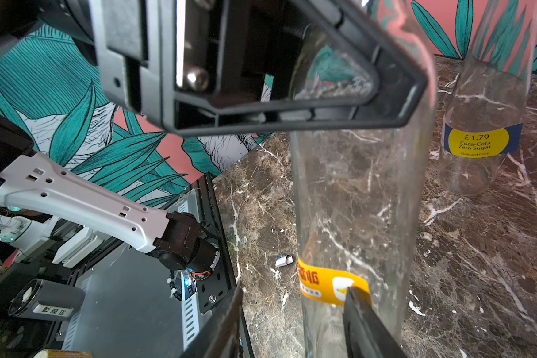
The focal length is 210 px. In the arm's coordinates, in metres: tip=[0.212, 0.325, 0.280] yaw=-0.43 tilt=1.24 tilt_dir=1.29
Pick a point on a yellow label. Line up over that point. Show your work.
Yellow label: at (484, 144)
Where the gripper would land: (369, 353)
Offset right in the picture ≈ 0.193 m
Offset up in the picture ≈ 0.170 m
Picture right, in the arm's axes = (cos(yaw), sin(yaw)) = (cos(-0.43), sin(-0.43)) = (0.909, -0.417)
Picture up, in the arm's axes = (-sin(yaw), cos(yaw)) = (0.417, 0.909)
Move = offset right · picture right + offset up · picture up = 0.193 · (0.909, -0.417) + 0.170 · (0.417, 0.909) = (0.246, 0.074) m
Goal = tip + move = (0.212, 0.325) + (0.246, 0.074) = (0.458, 0.399) m
Length of the move = √(0.246² + 0.074²) = 0.257 m
Lined up before the move (within 0.02 m)? 0.257 ≥ 0.02, so no
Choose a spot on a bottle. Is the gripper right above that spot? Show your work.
Bottle: at (482, 119)
Where the gripper would land: (369, 353)
Offset right in the picture ≈ 0.188 m
Offset up in the picture ≈ 0.176 m
Picture right, in the arm's axes = (cos(yaw), sin(yaw)) = (cos(-0.43), sin(-0.43)) = (0.909, -0.417)
Picture up, in the arm's axes = (-sin(yaw), cos(yaw)) = (0.417, 0.909)
Move = offset right · picture right + offset up · picture up = 0.188 · (0.909, -0.417) + 0.176 · (0.417, 0.909) = (0.244, 0.082) m
Goal = tip + move = (0.212, 0.325) + (0.244, 0.082) = (0.456, 0.407) m
Length of the move = √(0.244² + 0.082²) = 0.257 m
Lined up (within 0.02 m)? 0.257 ≥ 0.02, so no
